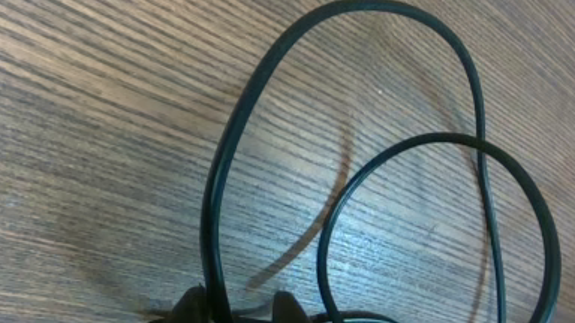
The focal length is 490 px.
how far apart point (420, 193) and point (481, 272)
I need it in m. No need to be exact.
Roughly 0.06 m.

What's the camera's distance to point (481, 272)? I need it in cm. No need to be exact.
Roughly 24 cm.

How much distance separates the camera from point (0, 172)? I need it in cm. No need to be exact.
Roughly 11 cm.

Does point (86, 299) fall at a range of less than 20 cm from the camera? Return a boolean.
True

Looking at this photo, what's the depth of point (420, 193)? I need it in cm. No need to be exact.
Roughly 20 cm.

